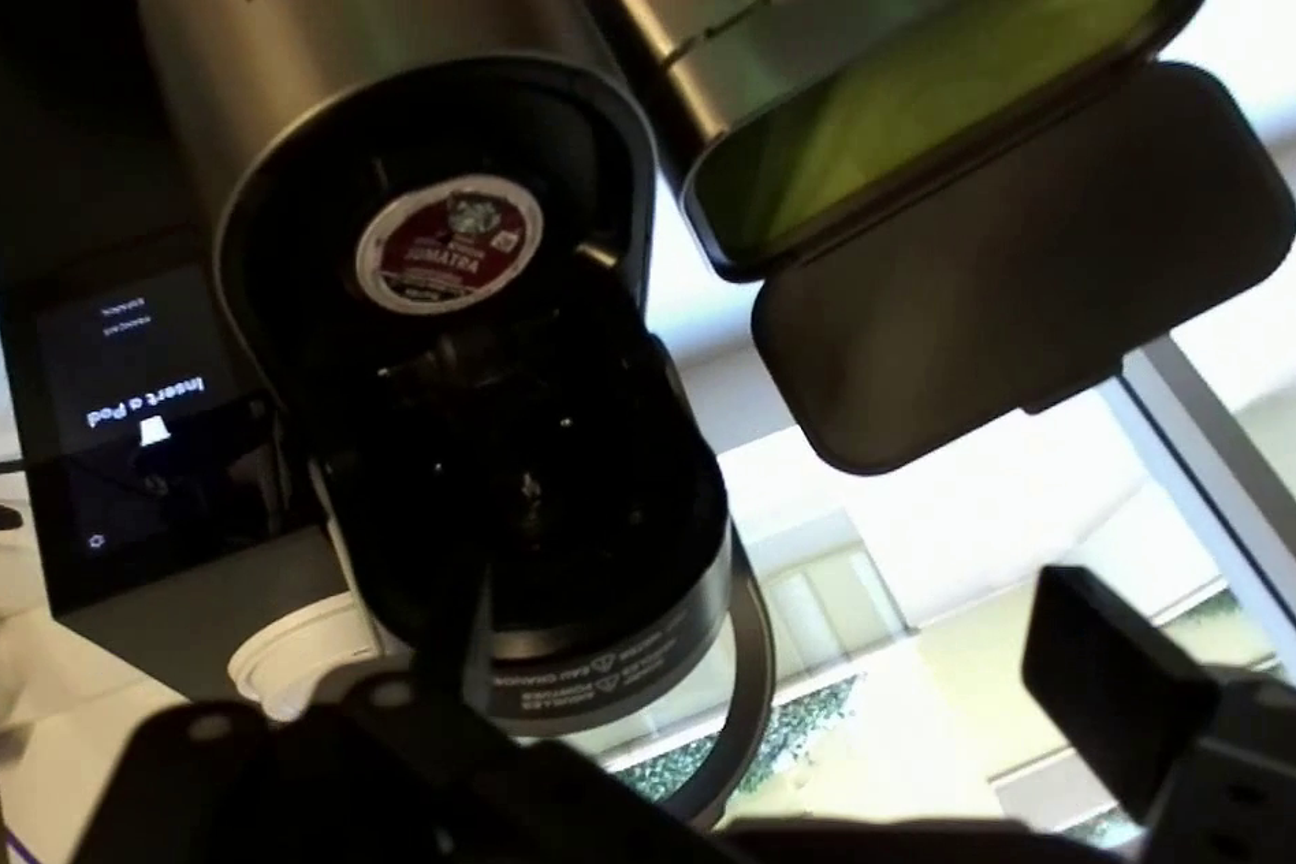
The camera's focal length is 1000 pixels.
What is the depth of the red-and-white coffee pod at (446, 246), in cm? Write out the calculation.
True size ≈ 5.2 cm
Edge pixels: (356, 278), (544, 213)
Size in pixels = √((544 − 356)² + (278 − 213)²) = 199 px
Depth = focal length × true size / size in pixels = 1000 × 5.2 / 199 = 26.1 cm
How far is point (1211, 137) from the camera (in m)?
0.443
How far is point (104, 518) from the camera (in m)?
0.303
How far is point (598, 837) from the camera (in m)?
0.085
